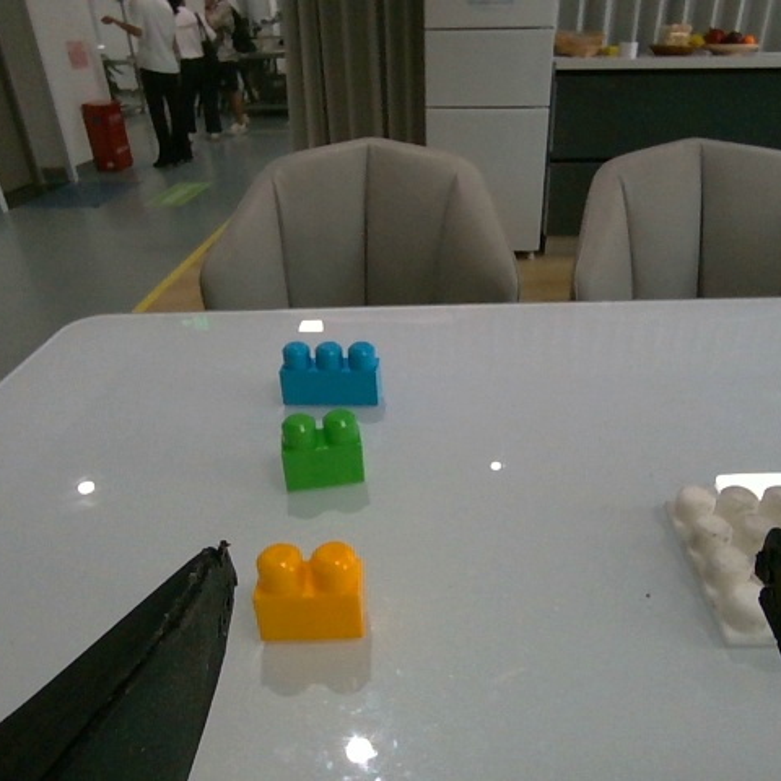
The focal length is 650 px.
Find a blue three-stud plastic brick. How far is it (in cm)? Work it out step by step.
Pixel: (331, 381)
Edge pixels: (280, 374), (379, 374)
Size in pixels = 379 - 280 = 99 px
Actual size ≈ 9.7 cm
Distance from the camera = focal length · actual size / size in pixels = 650 · 9.7 / 99 = 63.7 cm
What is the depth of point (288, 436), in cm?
50.8
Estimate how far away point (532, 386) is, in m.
0.68
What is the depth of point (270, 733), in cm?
35.0
